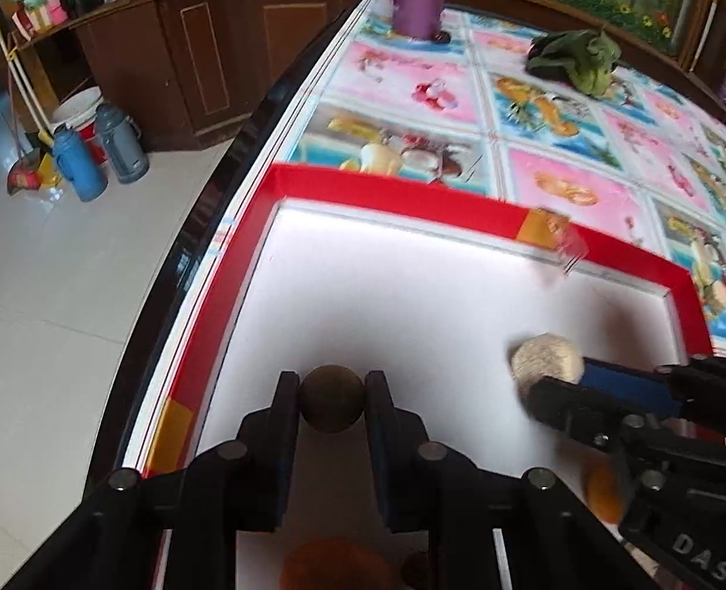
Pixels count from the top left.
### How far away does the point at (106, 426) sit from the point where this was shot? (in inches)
From the lens, the point at (106, 426) is about 4.9 in away.

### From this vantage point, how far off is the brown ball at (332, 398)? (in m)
Measured from the camera, the brown ball at (332, 398) is 0.112 m away.

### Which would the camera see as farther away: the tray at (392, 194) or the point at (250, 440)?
Measured from the camera, the farther of the tray at (392, 194) and the point at (250, 440) is the tray at (392, 194).

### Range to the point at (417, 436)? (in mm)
From the lens, the point at (417, 436) is about 90 mm away.

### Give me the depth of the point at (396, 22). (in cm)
The point at (396, 22) is at a depth of 34.3 cm.

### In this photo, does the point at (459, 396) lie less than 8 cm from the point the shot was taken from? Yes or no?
no

